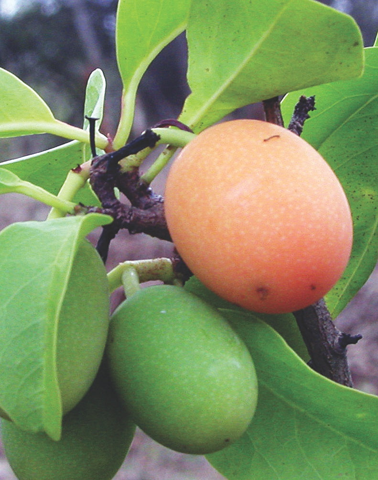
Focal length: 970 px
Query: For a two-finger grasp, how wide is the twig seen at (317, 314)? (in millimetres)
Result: 5 mm.
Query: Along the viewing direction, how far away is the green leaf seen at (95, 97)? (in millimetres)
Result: 172 mm.
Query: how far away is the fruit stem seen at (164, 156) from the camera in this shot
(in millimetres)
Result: 148 mm.
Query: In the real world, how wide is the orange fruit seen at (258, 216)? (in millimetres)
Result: 27 mm.
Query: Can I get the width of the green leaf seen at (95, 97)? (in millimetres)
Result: 3 mm.
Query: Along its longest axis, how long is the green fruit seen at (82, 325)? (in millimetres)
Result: 23 mm.
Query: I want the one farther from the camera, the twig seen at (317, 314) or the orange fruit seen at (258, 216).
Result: The twig.
